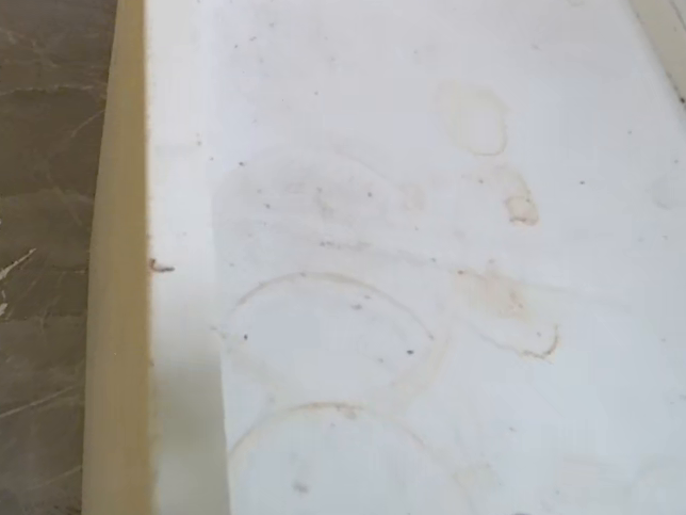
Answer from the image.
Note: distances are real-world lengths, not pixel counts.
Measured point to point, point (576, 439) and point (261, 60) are 0.121 m apart.
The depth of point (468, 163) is 0.224 m.
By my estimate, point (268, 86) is 0.210 m from the camera.
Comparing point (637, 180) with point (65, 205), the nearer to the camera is point (637, 180).
